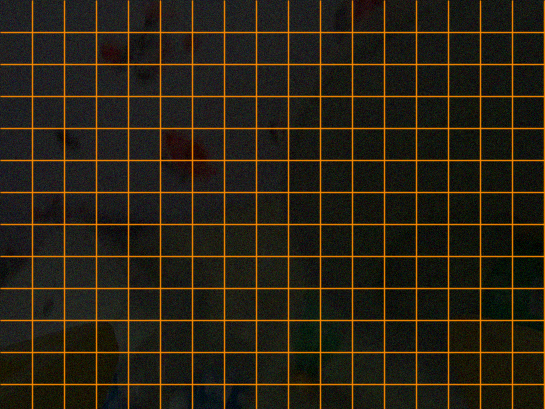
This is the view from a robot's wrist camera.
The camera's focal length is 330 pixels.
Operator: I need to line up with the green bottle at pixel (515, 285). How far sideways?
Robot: Roughly 23.3 cm right for the green bottle at pixel (515, 285).
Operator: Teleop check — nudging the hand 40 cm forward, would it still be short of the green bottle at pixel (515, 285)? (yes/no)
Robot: No
